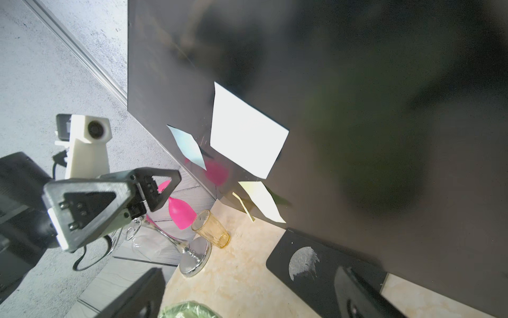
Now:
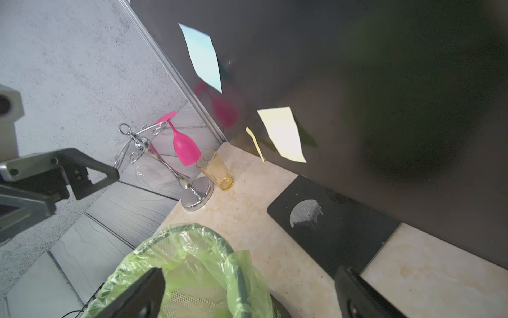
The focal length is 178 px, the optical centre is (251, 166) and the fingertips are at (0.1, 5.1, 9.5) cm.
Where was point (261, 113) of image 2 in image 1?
[241, 184]
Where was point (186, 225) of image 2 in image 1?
[182, 304]
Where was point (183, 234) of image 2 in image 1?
[179, 316]
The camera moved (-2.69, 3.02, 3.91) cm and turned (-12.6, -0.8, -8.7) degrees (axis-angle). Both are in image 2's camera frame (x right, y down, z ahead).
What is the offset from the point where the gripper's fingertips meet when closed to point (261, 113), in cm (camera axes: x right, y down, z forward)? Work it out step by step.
Match in image 1: (241, 184)
Lens distortion: small, but non-square pixels can throw off triangulation
Estimated depth ≈ 26.5 cm
Right of the camera ≈ 1.5 cm
Down from the camera ≈ -7.3 cm
From the fingertips = (right, down, depth) - fingertips = (1.5, -7.3, 26.5) - (0.1, 5.1, 9.5) = (1.4, -12.4, 17.0) cm
If I closed now, would that point be between the fingertips? no
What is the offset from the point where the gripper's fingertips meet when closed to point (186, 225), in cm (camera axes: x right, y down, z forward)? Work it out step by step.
Match in image 1: (182, 304)
Lens distortion: small, but non-square pixels can throw off triangulation
Estimated depth ≈ 24.4 cm
Right of the camera ≈ -8.8 cm
Down from the camera ≈ 7.5 cm
From the fingertips = (right, down, depth) - fingertips = (-8.8, 7.5, 24.4) - (0.1, 5.1, 9.5) = (-8.9, 2.4, 14.9) cm
If I closed now, would that point be between the fingertips? no
